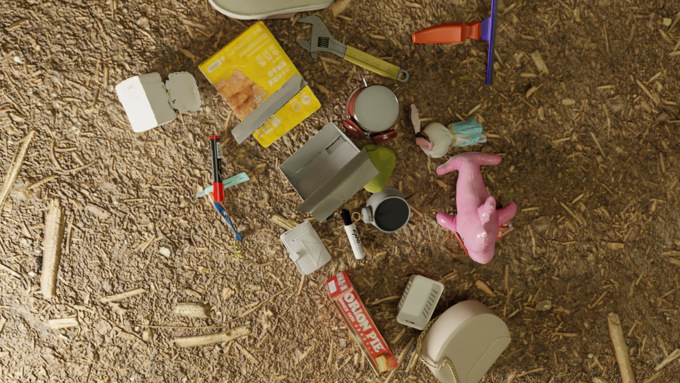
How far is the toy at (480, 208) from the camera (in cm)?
111.8
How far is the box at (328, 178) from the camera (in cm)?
94.9
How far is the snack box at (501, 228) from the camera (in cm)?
119.9
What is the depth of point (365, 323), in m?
1.131
